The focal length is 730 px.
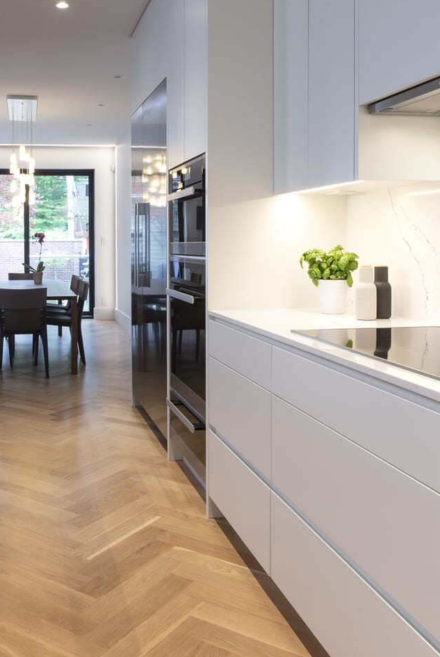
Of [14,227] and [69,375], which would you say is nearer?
[69,375]

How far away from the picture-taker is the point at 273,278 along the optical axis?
3.05 metres

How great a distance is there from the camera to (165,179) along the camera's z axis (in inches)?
153

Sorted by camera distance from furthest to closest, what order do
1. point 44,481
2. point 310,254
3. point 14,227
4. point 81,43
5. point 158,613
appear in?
point 14,227 → point 81,43 → point 44,481 → point 310,254 → point 158,613

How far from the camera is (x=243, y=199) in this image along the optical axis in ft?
9.75

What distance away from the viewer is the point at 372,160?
2.24 metres

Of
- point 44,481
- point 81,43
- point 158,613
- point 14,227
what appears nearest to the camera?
point 158,613

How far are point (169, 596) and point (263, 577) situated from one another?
0.35m

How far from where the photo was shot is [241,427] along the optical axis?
2644mm

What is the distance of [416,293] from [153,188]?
2030mm

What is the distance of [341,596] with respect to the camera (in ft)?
5.97

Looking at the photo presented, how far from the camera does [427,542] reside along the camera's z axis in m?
1.41

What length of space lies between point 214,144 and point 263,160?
218 millimetres

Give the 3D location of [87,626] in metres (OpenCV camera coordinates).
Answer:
(-0.40, 0.90, 2.25)

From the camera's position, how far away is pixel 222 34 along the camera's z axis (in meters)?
2.90

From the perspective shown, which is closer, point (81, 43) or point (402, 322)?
point (402, 322)

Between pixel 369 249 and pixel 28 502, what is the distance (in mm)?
1862

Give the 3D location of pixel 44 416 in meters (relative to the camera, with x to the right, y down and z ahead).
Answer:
(-1.19, 0.59, 4.95)

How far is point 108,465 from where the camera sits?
386 cm

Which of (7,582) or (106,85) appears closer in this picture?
(7,582)

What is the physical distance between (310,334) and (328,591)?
0.70 meters

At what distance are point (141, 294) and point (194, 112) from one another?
5.69 feet

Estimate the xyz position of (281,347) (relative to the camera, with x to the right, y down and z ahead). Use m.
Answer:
(0.18, 0.06, 2.21)
